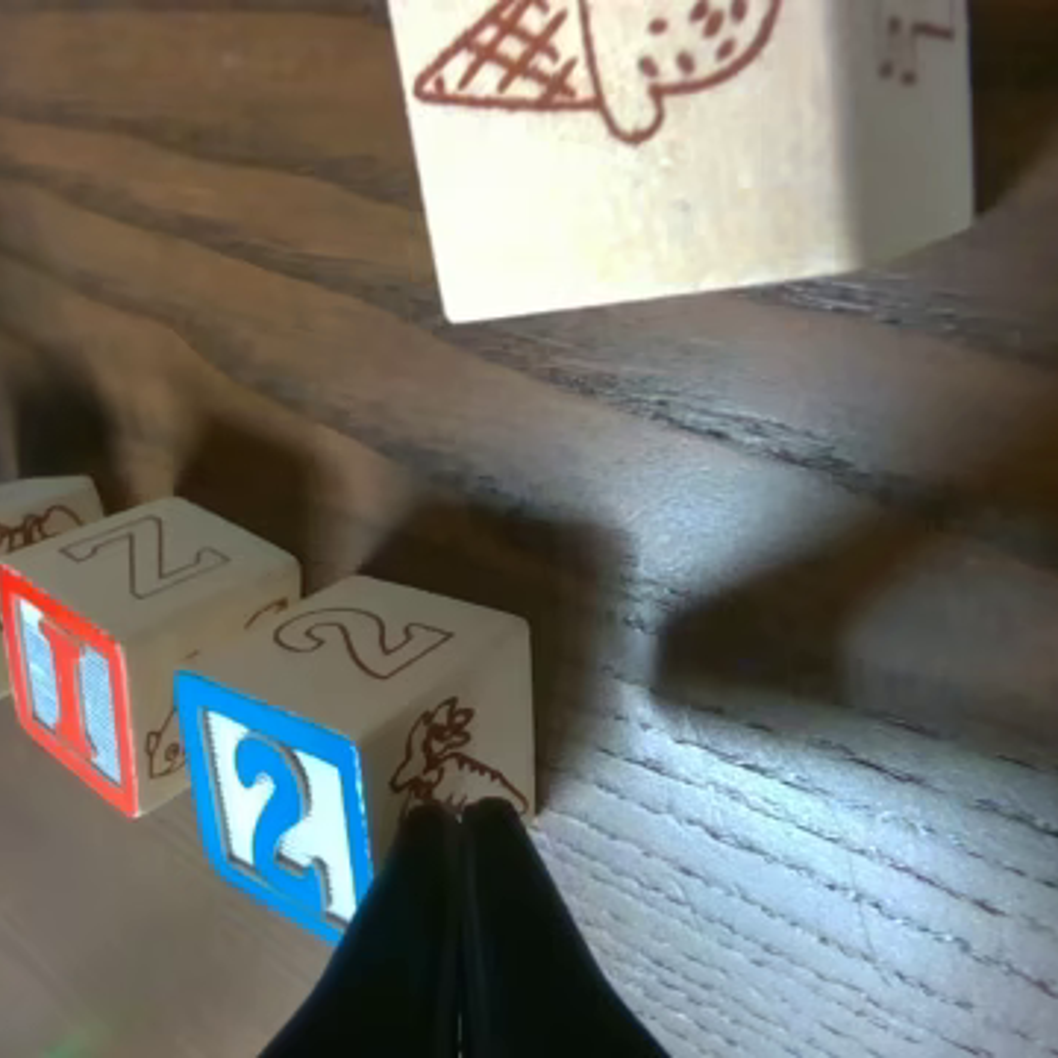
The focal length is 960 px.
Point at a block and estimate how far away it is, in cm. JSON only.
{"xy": [360, 706], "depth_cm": 9.6}
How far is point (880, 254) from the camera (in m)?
0.052
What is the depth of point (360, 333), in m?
0.114
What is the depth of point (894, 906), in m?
0.094
